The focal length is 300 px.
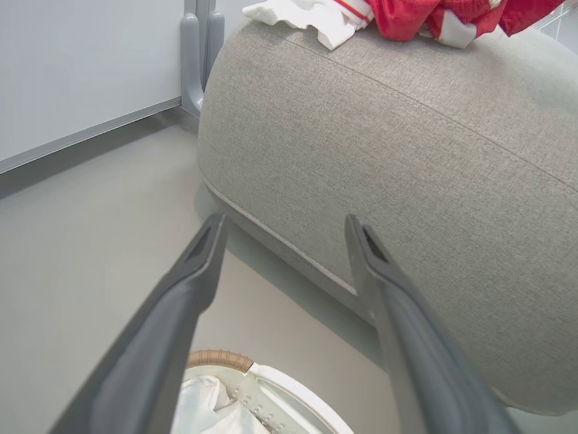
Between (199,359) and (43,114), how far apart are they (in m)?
0.420

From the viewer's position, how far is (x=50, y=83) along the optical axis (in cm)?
37.9

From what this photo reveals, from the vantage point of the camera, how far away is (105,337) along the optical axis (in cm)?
34.9

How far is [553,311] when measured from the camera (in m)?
0.242

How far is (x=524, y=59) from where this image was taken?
0.312 meters

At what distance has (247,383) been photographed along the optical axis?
9.56 inches

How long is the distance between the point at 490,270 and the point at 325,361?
0.251m

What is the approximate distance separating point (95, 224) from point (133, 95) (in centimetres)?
24.2

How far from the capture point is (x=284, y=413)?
0.241 meters

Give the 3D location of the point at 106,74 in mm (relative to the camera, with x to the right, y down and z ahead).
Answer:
(-291, -229, 442)

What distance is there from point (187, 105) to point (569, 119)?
0.600 meters

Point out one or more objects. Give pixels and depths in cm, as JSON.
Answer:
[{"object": "small white cloth", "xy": [312, 15], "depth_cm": 26.6}]

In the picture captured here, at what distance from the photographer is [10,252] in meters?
0.376

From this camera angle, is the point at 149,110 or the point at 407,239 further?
the point at 149,110

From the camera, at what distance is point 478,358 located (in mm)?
299

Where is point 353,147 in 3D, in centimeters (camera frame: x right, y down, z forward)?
(5.9, -6.3, 26.5)

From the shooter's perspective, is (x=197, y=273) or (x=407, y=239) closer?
(x=197, y=273)

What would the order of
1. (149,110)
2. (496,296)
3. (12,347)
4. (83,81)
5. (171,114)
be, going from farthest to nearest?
1. (171,114)
2. (149,110)
3. (83,81)
4. (12,347)
5. (496,296)
